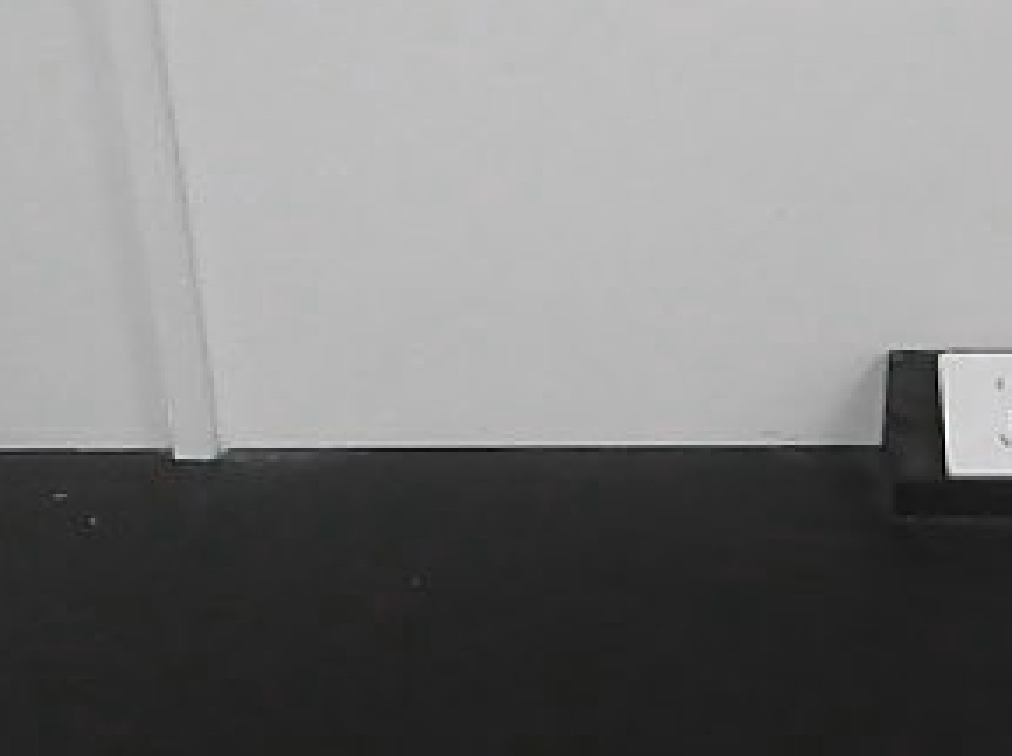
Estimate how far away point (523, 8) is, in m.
0.98
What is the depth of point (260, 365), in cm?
107.9
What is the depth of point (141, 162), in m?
1.01
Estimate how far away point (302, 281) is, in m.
1.05
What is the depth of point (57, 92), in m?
1.01
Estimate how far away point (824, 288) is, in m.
1.07
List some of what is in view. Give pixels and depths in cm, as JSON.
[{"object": "black socket housing box", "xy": [968, 432], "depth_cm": 102.7}]
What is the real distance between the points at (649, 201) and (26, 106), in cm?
37.1
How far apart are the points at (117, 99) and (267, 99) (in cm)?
8.8
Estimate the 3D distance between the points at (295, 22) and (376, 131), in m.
0.08
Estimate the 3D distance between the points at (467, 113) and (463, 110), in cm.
0.3
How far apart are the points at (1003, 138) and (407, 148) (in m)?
0.35
